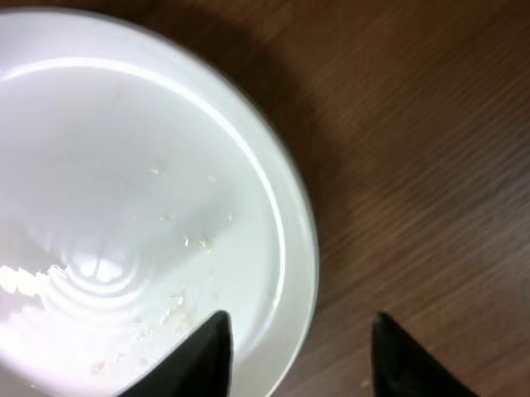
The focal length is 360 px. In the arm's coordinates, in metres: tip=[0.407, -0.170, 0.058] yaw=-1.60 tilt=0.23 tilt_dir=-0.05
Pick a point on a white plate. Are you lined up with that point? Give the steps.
White plate: at (126, 183)
Going straight down, the gripper lands at: (301, 264)
Offset right in the picture ~ -0.071 m
Offset up in the picture ~ 0.029 m
Picture right, in the arm's axes = (cos(yaw), sin(yaw)) = (cos(-1.60), sin(-1.60)) = (-0.029, -1.000)
Picture up, in the arm's axes = (-sin(yaw), cos(yaw)) = (1.000, -0.029)
Move = offset right * picture right + offset up * picture up = -0.071 * (-0.029, -1.000) + 0.029 * (1.000, -0.029) = (0.031, 0.070) m
Target = tip + move = (0.407, -0.170) + (0.031, 0.070) = (0.438, -0.100) m
Length of the move = sqrt(0.031**2 + 0.070**2) = 0.077 m
Lined up (within 0.02 m)? 0.077 >= 0.02, so no
